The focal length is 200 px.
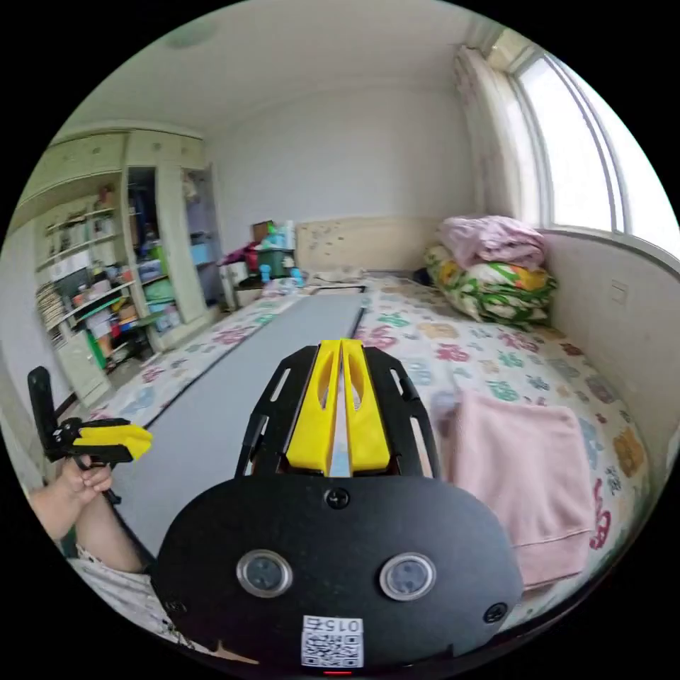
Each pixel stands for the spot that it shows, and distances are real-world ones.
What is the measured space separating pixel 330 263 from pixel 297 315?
5.470ft

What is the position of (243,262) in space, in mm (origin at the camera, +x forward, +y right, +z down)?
(2621, -1392, -1195)

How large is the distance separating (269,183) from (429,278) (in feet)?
8.986

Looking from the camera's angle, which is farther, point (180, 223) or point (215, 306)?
point (215, 306)

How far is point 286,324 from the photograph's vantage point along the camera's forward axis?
1.194 metres

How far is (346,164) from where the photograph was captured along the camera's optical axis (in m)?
2.051

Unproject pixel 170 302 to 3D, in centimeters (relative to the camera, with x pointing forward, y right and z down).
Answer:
(251.4, -270.2, -66.6)

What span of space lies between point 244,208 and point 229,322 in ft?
8.329

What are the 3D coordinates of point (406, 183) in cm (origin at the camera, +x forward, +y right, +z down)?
(195.4, 88.4, -203.0)

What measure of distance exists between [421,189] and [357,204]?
867 mm

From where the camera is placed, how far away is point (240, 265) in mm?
2608

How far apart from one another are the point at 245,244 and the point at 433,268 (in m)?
2.926

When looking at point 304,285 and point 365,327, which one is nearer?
point 365,327

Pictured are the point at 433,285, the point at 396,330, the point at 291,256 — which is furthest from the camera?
the point at 291,256

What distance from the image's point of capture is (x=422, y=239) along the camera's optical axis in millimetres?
2231

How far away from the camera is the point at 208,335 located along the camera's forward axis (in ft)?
3.924

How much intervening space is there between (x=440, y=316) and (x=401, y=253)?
5.100 feet

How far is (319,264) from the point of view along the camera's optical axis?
2739 millimetres

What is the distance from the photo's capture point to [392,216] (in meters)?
2.229

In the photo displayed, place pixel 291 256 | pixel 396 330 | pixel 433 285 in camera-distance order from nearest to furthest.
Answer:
pixel 396 330 → pixel 433 285 → pixel 291 256

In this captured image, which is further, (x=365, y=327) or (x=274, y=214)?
(x=274, y=214)

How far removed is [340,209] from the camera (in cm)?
238.0

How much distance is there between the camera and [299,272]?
7.823ft
